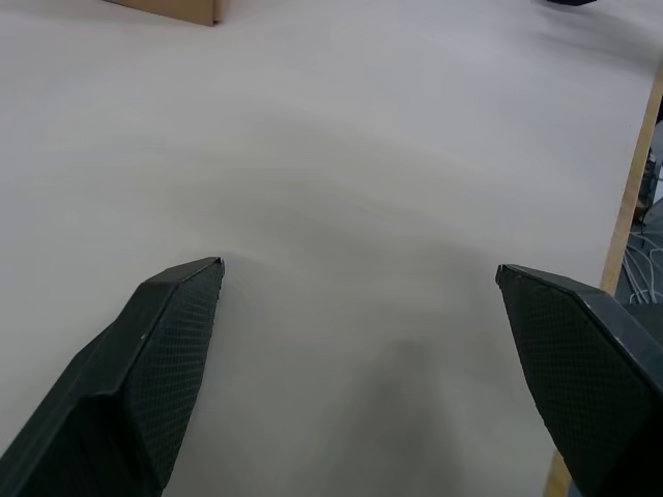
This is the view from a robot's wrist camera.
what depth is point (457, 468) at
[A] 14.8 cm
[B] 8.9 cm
[B]
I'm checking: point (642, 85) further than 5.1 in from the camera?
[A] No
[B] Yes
[B]
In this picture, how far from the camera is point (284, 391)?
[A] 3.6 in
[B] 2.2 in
[A]
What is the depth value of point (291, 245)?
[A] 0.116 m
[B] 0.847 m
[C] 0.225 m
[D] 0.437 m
[A]
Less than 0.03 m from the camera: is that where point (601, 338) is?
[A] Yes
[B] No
[B]
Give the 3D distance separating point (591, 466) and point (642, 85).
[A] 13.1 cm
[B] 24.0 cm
[B]
